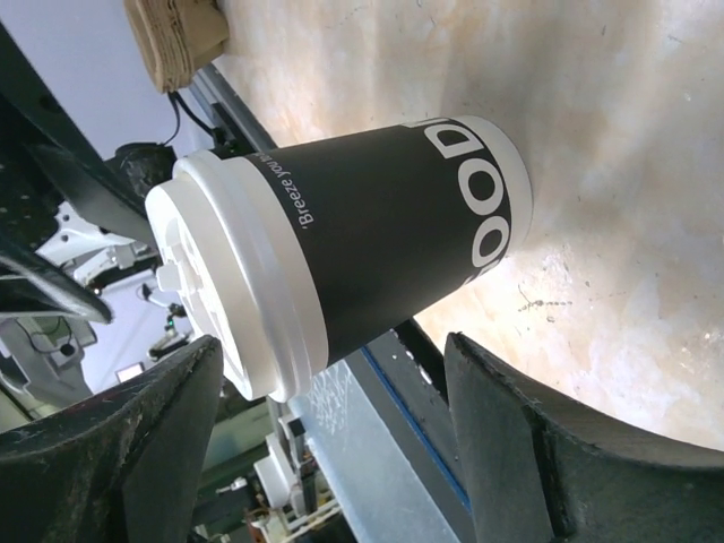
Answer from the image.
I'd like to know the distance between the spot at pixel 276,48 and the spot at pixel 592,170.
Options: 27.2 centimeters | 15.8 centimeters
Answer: 27.2 centimeters
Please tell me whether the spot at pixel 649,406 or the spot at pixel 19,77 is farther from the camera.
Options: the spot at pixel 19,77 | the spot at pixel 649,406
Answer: the spot at pixel 19,77
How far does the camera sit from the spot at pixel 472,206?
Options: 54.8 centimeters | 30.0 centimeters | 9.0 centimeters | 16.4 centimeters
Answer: 16.4 centimeters
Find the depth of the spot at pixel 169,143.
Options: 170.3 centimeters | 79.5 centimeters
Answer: 79.5 centimeters
